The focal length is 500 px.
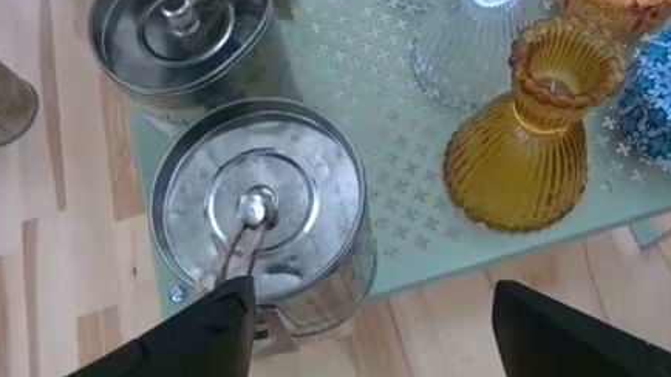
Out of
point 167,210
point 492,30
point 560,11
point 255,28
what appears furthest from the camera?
point 560,11

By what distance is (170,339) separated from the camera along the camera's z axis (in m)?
0.07

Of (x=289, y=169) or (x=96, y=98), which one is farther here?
(x=96, y=98)

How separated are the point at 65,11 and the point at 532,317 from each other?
22.75 inches

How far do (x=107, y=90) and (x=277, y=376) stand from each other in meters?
0.31

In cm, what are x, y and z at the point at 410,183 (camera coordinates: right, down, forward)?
(3.8, -0.3, 25.8)

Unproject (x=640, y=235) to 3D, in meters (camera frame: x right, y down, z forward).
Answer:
(0.228, 0.035, 0.375)

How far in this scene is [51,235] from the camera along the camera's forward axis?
433 mm

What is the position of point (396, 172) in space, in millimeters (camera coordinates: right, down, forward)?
(31, -8, 260)

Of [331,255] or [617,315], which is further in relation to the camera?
[617,315]

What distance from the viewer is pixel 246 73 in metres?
0.20

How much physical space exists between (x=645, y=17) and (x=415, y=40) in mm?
111

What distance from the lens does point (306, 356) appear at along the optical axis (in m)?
0.37

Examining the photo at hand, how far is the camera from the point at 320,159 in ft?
0.57

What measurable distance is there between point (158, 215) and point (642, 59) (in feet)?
0.69

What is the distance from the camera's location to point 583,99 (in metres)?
0.17

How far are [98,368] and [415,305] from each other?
0.33 m

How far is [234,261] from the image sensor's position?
0.528ft

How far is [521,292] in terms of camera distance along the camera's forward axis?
0.10 metres

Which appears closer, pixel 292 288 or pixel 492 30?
pixel 292 288

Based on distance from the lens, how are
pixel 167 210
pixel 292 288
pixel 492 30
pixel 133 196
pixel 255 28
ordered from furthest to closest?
pixel 133 196, pixel 492 30, pixel 255 28, pixel 167 210, pixel 292 288

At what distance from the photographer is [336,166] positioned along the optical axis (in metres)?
0.17

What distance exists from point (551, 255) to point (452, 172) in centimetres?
18.0
